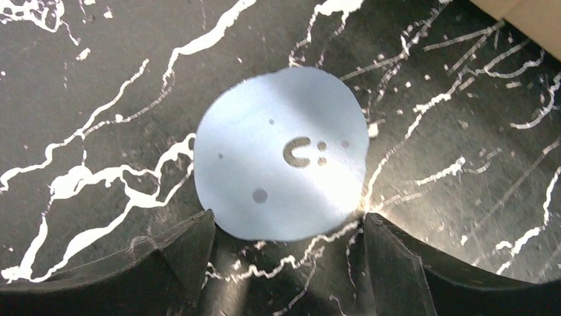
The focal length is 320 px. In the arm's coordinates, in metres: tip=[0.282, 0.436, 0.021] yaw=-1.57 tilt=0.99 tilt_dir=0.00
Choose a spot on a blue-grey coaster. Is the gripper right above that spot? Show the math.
Blue-grey coaster: at (282, 143)
Where the gripper would land: (287, 219)
Error right in the image ≈ -0.002 m
Error up in the image ≈ 0.036 m
Image right, in the arm's axes = (cos(yaw), sin(yaw)) = (cos(-1.57), sin(-1.57)) = (0.001, -1.000)
Image up, in the arm's axes = (-sin(yaw), cos(yaw)) = (1.000, 0.001)
Move = error right × image right + error up × image up = -0.002 × (0.001, -1.000) + 0.036 × (1.000, 0.001) = (0.036, 0.002) m
Target = tip + move = (0.282, 0.436) + (0.036, 0.002) = (0.318, 0.438) m
Length of the move = √(0.036² + 0.002²) = 0.036 m
Lined up (within 0.02 m)? 0.036 ≥ 0.02, so no
